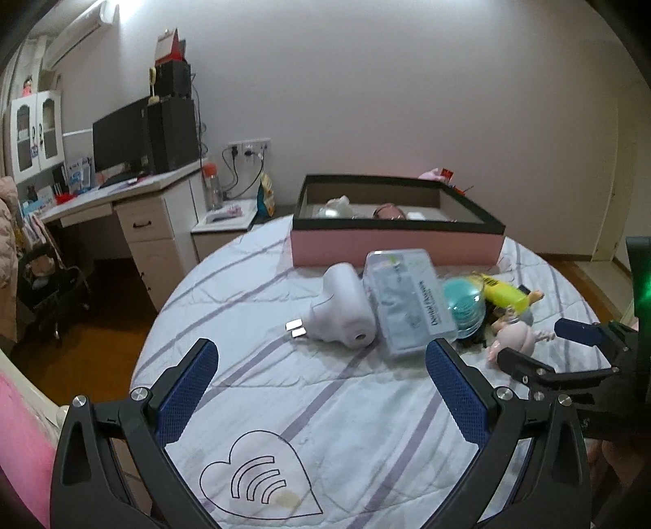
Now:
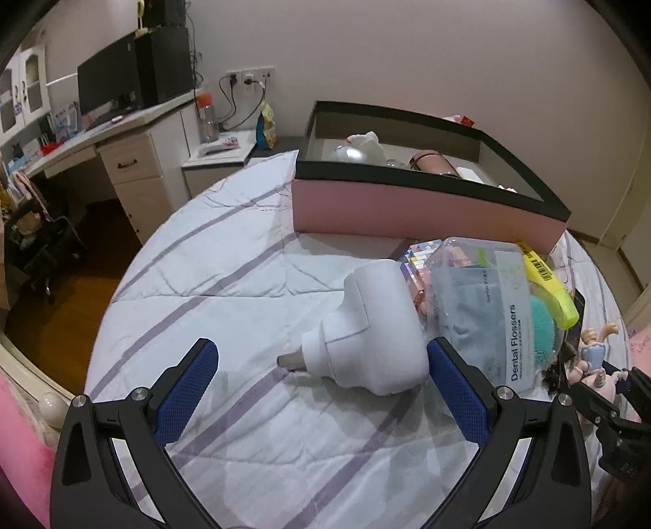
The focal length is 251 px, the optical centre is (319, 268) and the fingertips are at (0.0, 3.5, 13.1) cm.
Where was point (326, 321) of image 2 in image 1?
[313, 301]
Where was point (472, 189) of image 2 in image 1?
[415, 224]
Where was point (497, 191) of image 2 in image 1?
[437, 223]
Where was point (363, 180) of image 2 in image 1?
[338, 228]
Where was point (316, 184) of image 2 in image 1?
[307, 233]
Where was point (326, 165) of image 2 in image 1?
[312, 221]
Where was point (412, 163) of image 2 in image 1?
[374, 214]
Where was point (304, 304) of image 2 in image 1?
[301, 304]
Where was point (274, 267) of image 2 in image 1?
[281, 285]
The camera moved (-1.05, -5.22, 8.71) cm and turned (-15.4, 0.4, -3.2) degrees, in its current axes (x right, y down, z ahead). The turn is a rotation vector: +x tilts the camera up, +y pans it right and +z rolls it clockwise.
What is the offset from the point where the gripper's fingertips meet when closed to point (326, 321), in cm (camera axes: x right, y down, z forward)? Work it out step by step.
In image 1: (313, 301)
Lens distortion: small
With the camera's turn undone = (313, 301) rotated by (15.4, -0.4, 3.2) degrees = (311, 233)
Disparity in y = 233 - 321 = -88 px
Pixels from centre = 233 - 268 = -35 px
Depth = (focal length * move down - pixels from centre * move ahead) / disparity = (251 * (-5.22) - (-35) * 8.71) / (-88) = (-1310.22 - (-304.85)) / (-88) = -1005.37 / (-88) = 11.4 cm
Right of the camera = (x - centre x) * depth / focal length = (326 - 319) * 11.4 / 251 = 0.3 cm
Down from the camera = (y - centre y) * depth / focal length = (321 - 268) * 11.4 / 251 = 2.4 cm
Offset = (right, down, depth) - fingertips = (0.3, 2.4, 11.4) - (0.0, 3.5, 13.1) = (0.3, -1.1, -1.7) cm
Would closing now pinch that exact spot? maybe
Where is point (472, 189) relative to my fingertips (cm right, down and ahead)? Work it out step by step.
In image 1: (415, 224)
Lens distortion: too large to triangulate
Depth by eye: about 15.4 cm
Right of the camera: about 11.3 cm
Down from the camera: about -5.8 cm
Offset = (right, down, depth) - fingertips = (11.3, -5.8, 15.4) - (0.0, 3.5, 13.1) = (11.3, -9.3, 2.3) cm
Would closing now pinch that exact spot? no
